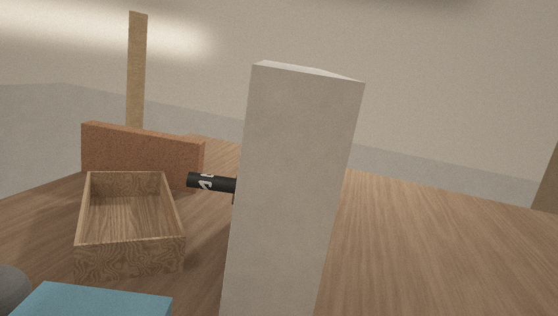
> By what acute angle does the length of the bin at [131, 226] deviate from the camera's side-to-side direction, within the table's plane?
~65°
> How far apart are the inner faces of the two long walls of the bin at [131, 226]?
~7.3 centimetres
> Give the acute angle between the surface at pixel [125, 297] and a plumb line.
~90°
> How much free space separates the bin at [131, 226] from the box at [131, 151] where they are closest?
~2.7 centimetres
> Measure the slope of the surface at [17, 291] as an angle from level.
~62°
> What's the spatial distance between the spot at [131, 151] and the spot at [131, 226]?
~12.8 centimetres
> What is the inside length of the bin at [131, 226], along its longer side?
~14.3 centimetres
